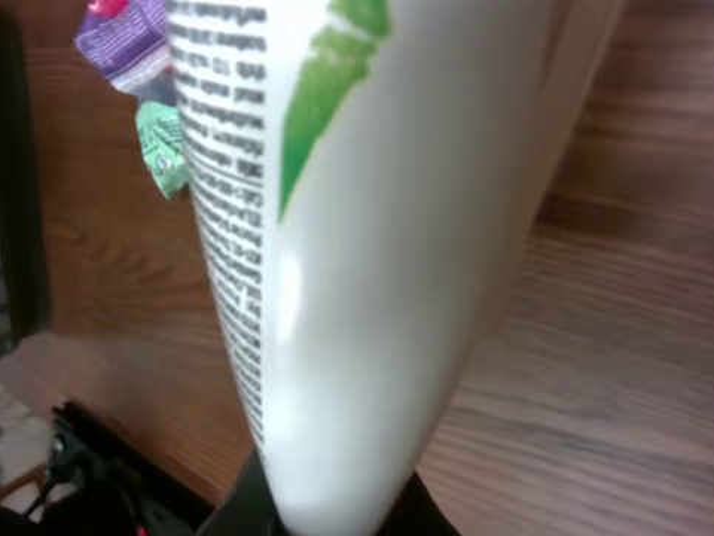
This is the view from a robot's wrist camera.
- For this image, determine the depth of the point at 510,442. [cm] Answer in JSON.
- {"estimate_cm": 24.6}
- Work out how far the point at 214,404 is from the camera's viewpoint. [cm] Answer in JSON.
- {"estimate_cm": 37.5}
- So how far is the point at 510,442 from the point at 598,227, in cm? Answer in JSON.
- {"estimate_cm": 11.4}
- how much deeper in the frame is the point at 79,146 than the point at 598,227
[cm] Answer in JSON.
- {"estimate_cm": 20.5}
